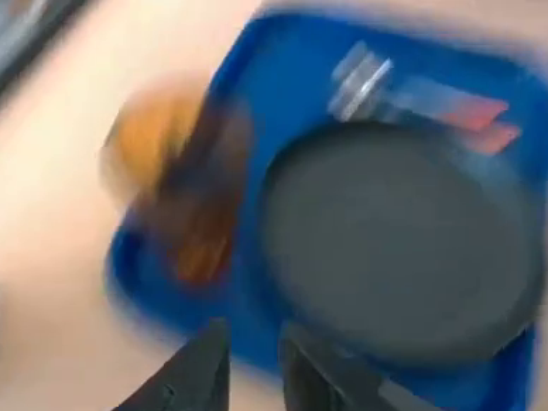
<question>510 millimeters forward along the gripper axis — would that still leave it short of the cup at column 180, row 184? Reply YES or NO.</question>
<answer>NO.</answer>
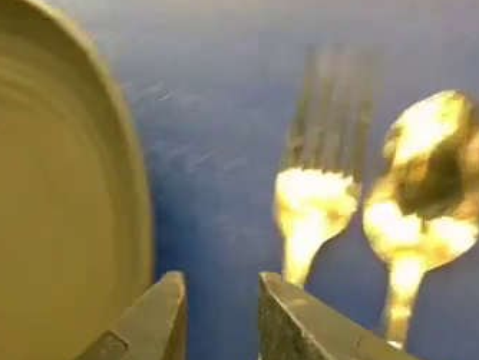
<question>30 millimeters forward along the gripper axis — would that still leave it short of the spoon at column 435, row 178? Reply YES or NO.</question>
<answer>YES.</answer>
